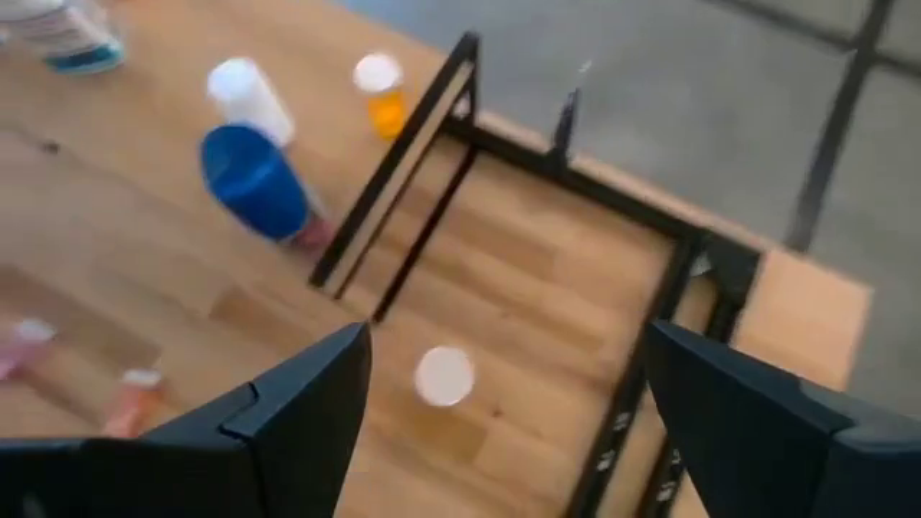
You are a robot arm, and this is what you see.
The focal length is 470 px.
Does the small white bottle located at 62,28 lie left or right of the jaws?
That's left.
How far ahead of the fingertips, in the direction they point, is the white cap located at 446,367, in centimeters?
The white cap located at 446,367: 22.2 cm.
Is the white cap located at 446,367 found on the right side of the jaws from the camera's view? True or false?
false
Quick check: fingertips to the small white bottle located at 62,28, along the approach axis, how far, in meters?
0.248 m.
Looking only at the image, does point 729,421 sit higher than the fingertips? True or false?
False.
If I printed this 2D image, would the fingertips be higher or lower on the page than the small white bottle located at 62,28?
In the 2D image, the fingertips appear lower than the small white bottle located at 62,28.
